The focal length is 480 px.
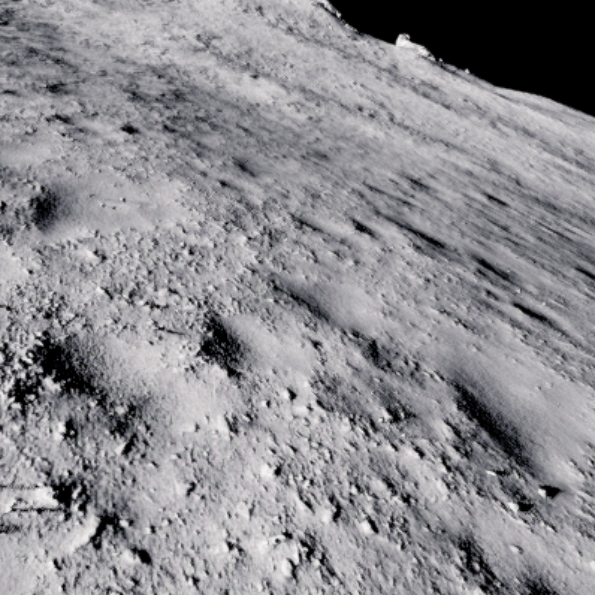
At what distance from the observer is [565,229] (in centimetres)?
1364

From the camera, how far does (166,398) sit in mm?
2656

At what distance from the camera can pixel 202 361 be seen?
120 inches

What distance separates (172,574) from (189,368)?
1320 millimetres

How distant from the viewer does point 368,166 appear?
12459mm

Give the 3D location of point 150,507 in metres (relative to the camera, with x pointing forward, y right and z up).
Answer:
(2.04, -0.66, -0.94)

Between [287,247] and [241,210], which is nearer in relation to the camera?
[287,247]

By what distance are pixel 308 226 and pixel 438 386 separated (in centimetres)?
309

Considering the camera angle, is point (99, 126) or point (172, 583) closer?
point (172, 583)

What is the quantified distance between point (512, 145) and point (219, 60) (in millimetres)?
16320

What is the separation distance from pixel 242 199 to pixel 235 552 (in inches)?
196

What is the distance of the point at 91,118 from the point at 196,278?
5188 millimetres

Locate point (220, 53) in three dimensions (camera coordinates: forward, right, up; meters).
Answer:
(25.63, -4.18, 12.85)

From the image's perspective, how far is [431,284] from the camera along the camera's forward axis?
5.65 metres

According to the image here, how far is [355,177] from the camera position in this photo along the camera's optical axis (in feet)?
34.3

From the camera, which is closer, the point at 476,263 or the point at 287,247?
the point at 287,247

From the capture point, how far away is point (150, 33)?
2457cm

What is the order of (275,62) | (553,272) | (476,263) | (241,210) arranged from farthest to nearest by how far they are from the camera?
1. (275,62)
2. (553,272)
3. (476,263)
4. (241,210)

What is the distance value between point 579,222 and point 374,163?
691 centimetres

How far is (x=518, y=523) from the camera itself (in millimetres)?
2687

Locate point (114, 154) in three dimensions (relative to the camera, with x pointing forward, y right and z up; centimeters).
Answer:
(628, -247, 190)

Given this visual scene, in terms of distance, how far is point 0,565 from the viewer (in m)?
1.63

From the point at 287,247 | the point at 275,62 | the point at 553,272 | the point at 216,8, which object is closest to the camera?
the point at 287,247
